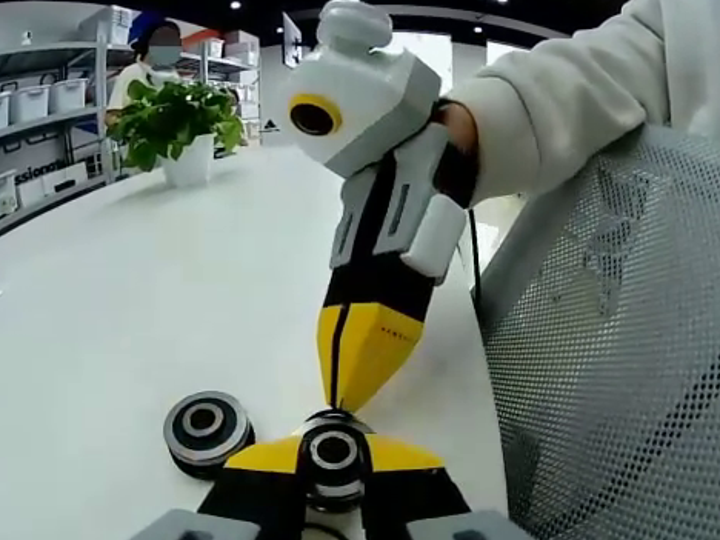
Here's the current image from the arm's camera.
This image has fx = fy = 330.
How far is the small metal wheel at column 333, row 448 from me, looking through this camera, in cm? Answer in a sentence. The estimated depth of the small metal wheel at column 333, row 448 from the camera is 12.0 centimeters.
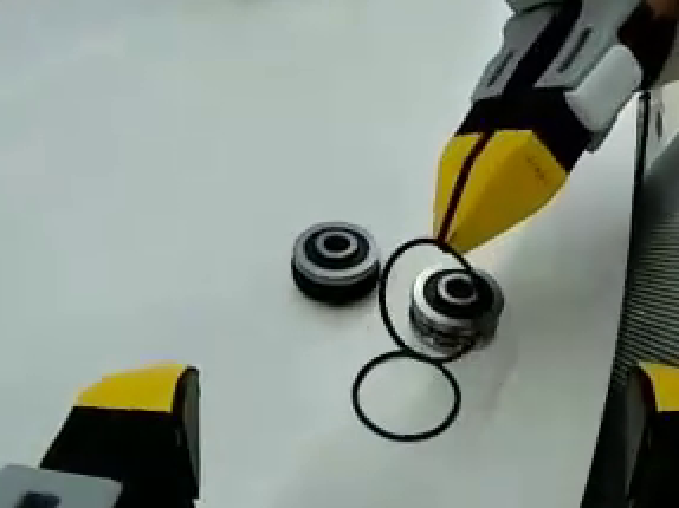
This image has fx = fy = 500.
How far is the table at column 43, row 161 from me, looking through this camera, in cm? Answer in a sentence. The estimated depth of the table at column 43, row 161 from the camera is 33.5 centimeters.
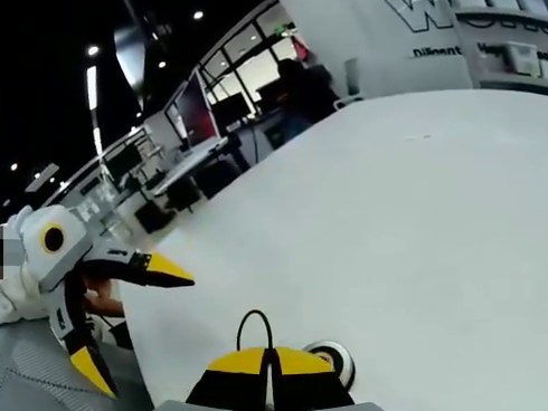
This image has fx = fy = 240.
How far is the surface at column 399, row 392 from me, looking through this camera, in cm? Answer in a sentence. The estimated depth of the surface at column 399, row 392 from the camera is 9.9 centimeters.
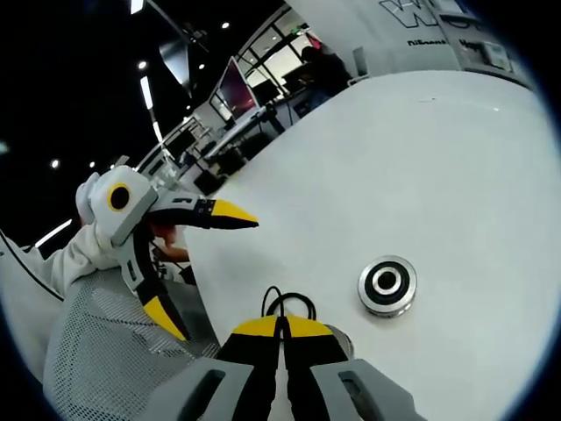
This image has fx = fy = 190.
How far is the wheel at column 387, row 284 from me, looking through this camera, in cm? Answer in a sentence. The estimated depth of the wheel at column 387, row 284 from the camera is 10.3 centimeters.
